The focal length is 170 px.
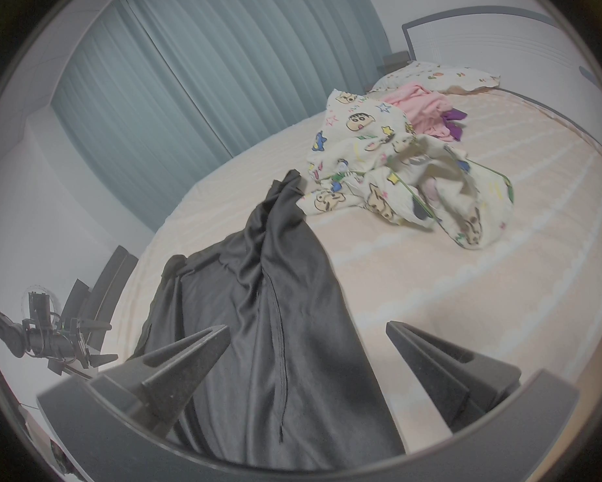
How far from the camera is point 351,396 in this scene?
101 mm

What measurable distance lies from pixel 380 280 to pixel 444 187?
4.66 inches

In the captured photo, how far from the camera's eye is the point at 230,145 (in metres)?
1.354

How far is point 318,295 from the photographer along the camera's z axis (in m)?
0.177

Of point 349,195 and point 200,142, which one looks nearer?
point 349,195

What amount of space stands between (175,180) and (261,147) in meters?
1.273

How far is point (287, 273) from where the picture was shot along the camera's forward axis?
21.3 centimetres

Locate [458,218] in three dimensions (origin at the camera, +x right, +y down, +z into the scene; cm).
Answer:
(16.4, -2.4, 13.5)

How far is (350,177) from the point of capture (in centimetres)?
21.6

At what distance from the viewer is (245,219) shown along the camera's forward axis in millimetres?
368

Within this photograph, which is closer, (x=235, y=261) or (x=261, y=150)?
(x=235, y=261)

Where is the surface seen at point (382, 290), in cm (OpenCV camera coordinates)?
(8.0, 4.8, 15.2)

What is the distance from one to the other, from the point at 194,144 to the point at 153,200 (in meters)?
0.941

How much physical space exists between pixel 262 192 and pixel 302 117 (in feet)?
4.094

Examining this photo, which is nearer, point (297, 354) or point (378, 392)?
point (378, 392)

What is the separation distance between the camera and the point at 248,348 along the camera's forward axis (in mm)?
168

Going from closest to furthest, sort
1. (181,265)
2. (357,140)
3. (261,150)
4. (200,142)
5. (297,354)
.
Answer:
(297,354) → (357,140) → (181,265) → (261,150) → (200,142)

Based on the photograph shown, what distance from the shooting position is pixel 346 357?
12.5cm

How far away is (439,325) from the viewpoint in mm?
108

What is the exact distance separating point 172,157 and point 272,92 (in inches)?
44.86

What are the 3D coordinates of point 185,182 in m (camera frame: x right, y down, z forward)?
(-1.237, -0.629, 1.535)

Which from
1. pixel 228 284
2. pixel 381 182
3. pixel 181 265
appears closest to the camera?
pixel 381 182

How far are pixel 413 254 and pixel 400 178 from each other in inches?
3.40
